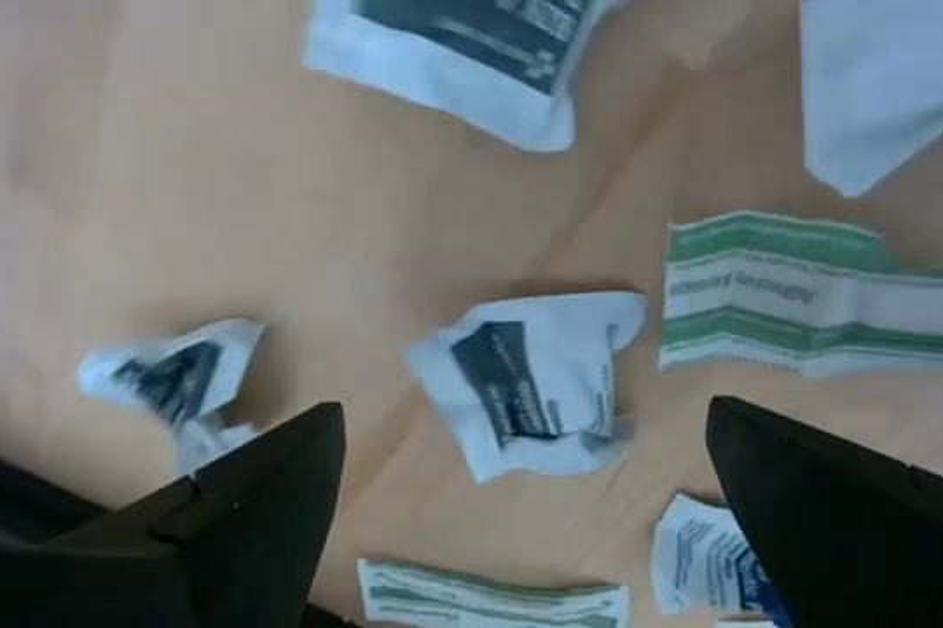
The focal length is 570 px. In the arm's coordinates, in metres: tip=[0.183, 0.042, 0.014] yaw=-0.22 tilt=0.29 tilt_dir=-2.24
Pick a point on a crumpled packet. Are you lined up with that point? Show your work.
Crumpled packet: at (531, 379)
Going straight down, the gripper lands at: (528, 349)
Gap right in the image: about 0.002 m
Gap up in the image: about -0.009 m
Image right, in the arm's axes = (cos(yaw), sin(yaw)) = (cos(-0.22), sin(-0.22)) = (0.976, -0.218)
Image up, in the arm's axes = (-sin(yaw), cos(yaw)) = (0.218, 0.976)
Move = gap right * image right + gap up * image up = 0.002 * (0.976, -0.218) + (-0.009) * (0.218, 0.976) = (0.000, -0.009) m
Goal = tip + move = (0.183, 0.042) + (0.000, -0.009) = (0.183, 0.033) m
Length of the move = sqrt(0.000^2 + (-0.009)^2) = 0.009 m
Lined up (within 0.02 m)? 0.009 < 0.02, so yes
